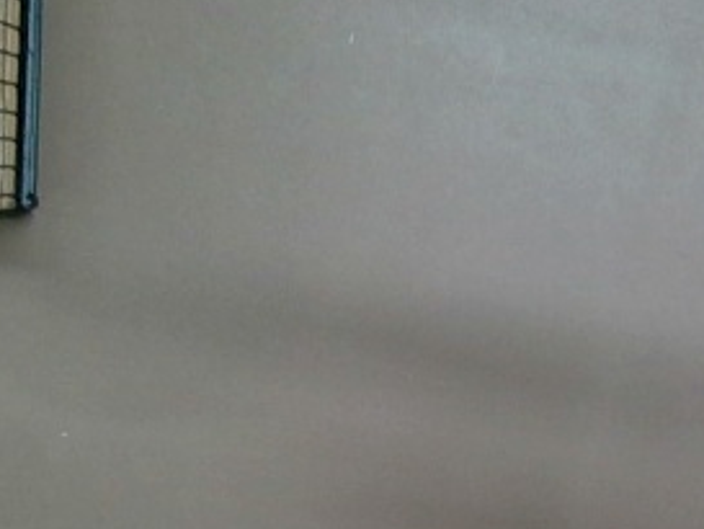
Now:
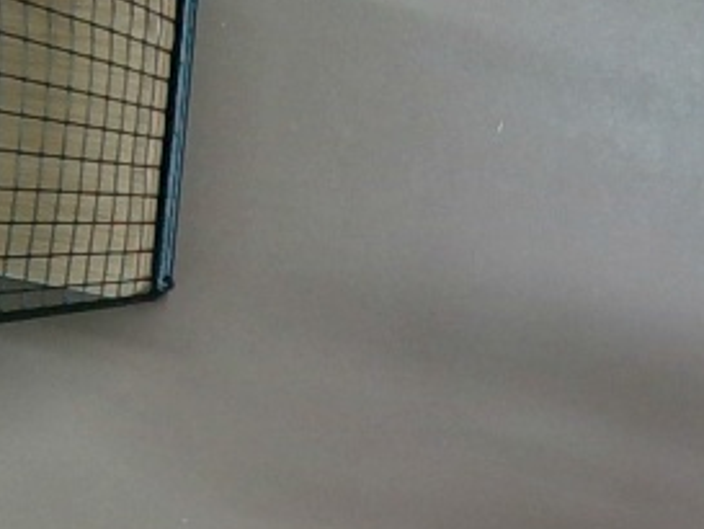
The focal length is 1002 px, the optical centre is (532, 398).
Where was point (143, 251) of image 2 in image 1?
[5, 167]
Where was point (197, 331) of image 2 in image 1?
[65, 246]
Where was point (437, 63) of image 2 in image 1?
out of view
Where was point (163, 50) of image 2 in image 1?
out of view
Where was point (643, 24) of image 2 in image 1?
out of view
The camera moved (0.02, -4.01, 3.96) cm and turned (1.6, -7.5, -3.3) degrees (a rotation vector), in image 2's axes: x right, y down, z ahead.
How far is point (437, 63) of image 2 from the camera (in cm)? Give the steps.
Match in image 1: out of view, so can't triangulate
Estimated depth ≈ 43.3 cm
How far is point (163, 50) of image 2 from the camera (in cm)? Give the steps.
Match in image 1: out of view, so can't triangulate
Estimated depth ≈ 43.9 cm
